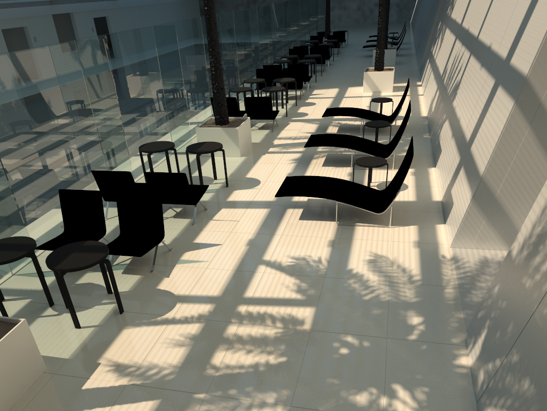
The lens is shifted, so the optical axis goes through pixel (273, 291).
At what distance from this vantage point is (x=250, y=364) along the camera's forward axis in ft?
15.5

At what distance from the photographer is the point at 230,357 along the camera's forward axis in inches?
190

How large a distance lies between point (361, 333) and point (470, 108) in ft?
16.0

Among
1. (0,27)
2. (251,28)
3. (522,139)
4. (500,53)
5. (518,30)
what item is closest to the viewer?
(522,139)

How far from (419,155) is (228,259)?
222 inches

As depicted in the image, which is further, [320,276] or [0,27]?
[0,27]

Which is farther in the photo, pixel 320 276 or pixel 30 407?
pixel 320 276

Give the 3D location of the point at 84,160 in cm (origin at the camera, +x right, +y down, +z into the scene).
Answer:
(-319, -222, 787)

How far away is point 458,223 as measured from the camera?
6448 millimetres

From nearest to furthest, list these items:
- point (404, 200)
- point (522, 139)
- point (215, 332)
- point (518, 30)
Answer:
point (215, 332) < point (522, 139) < point (518, 30) < point (404, 200)

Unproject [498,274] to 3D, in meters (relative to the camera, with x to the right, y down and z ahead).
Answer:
(2.16, -0.17, 4.47)

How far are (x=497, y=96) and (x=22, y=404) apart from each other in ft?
22.1

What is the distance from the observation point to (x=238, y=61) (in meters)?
15.0

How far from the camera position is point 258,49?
17.2 metres

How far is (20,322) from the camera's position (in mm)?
4435

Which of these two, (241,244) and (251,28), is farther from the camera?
(251,28)

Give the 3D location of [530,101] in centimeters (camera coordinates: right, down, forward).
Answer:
(296, -219, 537)

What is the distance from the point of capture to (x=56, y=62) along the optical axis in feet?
23.1

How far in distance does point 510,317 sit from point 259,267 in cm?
331

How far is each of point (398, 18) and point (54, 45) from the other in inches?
1649

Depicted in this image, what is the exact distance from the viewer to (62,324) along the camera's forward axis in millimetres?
5493

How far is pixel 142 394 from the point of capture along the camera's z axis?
4.46 m

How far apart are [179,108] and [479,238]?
7.29m
